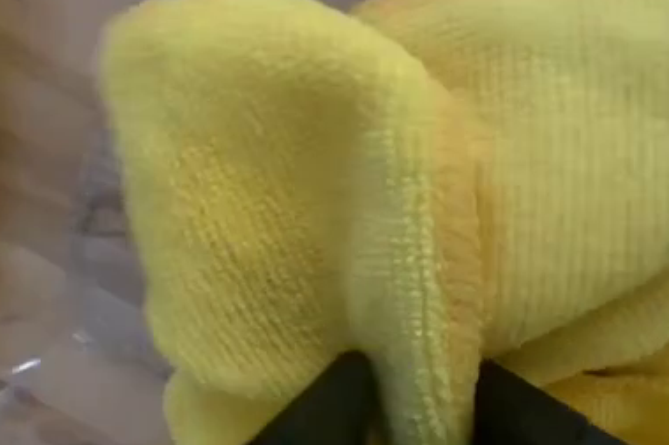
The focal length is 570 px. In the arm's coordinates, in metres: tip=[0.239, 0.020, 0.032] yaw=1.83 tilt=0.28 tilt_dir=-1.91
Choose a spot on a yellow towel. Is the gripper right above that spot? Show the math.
Yellow towel: pixel (426, 399)
Where the gripper would land: (416, 374)
Error right in the image ≈ 0.005 m
Error up in the image ≈ 0.007 m, ignoring height (the point only appears below the landing spot because of the viewpoint)
Image right, in the arm's axes = (cos(yaw), sin(yaw)) = (cos(1.83), sin(1.83)) = (-0.256, 0.967)
Image up, in the arm's axes = (-sin(yaw), cos(yaw)) = (-0.967, -0.256)
Move = error right × image right + error up × image up = 0.005 × (-0.256, 0.967) + 0.007 × (-0.967, -0.256) = (-0.008, 0.003) m
Goal = tip + move = (0.239, 0.020) + (-0.008, 0.003) = (0.231, 0.023) m
Distance to move = √((-0.008)² + 0.003²) = 0.009 m
Lined up (within 0.02 m)? 0.009 < 0.02, so yes
